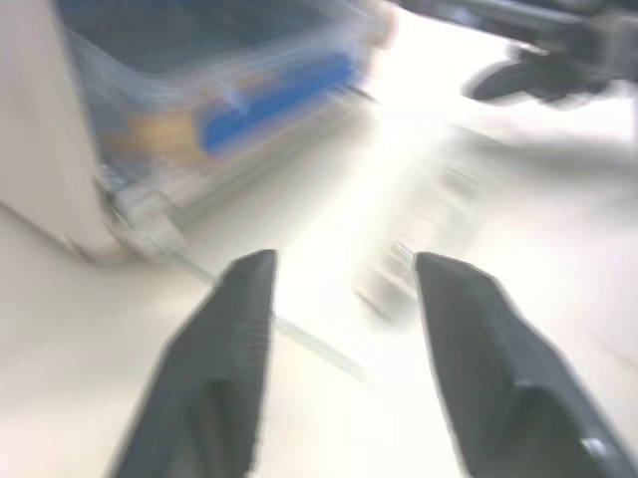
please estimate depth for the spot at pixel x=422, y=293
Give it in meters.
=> It's about 0.103 m away.
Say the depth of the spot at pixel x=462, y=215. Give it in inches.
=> I'd say 11.0 in.
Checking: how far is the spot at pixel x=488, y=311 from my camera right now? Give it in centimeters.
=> About 7.1 cm.
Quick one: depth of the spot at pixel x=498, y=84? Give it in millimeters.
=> Depth: 308 mm.
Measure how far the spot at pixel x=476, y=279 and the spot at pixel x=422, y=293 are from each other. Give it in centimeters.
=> 2.3 cm
